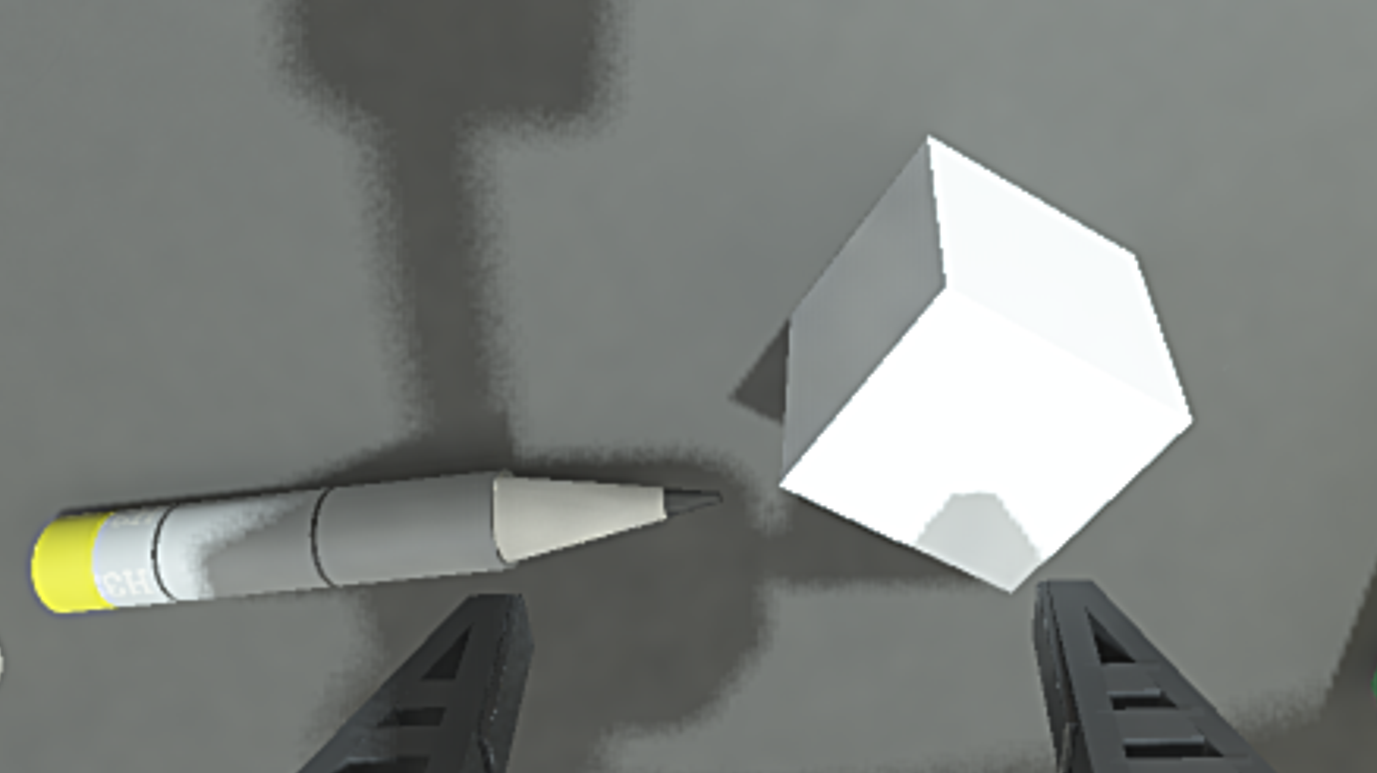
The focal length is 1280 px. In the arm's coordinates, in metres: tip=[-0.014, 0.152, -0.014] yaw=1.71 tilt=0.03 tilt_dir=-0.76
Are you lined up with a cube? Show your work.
Cube: pixel (976, 372)
Spot straight below the gripper: (797, 283)
Offset right in the image ~ 0.024 m
Offset up in the image ~ 0.012 m (measured in the arm's xy plane; from this camera angle, the point appears below the landing spot)
Image right, in the arm's axes = (cos(yaw), sin(yaw)) = (cos(1.71), sin(1.71)) = (-0.139, 0.990)
Image up, in the arm's axes = (-sin(yaw), cos(yaw)) = (-0.990, -0.139)
Move = offset right * image right + offset up * image up = 0.024 * (-0.139, 0.990) + 0.012 * (-0.990, -0.139) = (-0.015, 0.022) m
New position = tip + move = (-0.014, 0.152) + (-0.015, 0.022) = (-0.029, 0.174) m
Length of the move = sqrt((-0.015)**2 + 0.022**2) = 0.027 m
Lined up (within 0.02 m)? 0.027 >= 0.02, so no
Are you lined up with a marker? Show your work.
Marker: pixel (331, 538)
Spot straight below the gripper: (797, 283)
Offset right in the image ~ -0.078 m
Offset up in the image ~ -0.041 m
Image right, in the arm's axes = (cos(yaw), sin(yaw)) = (cos(1.71), sin(1.71)) = (-0.139, 0.990)
Image up, in the arm's axes = (-sin(yaw), cos(yaw)) = (-0.990, -0.139)
Move = offset right * image right + offset up * image up = -0.078 * (-0.139, 0.990) + (-0.041) * (-0.990, -0.139) = (0.051, -0.072) m
New position = tip + move = (-0.014, 0.152) + (0.051, -0.072) = (0.037, 0.080) m
Length of the move = sqrt(0.051**2 + (-0.072)**2) = 0.088 m
Lined up (within 0.02 m)? 0.088 >= 0.02, so no
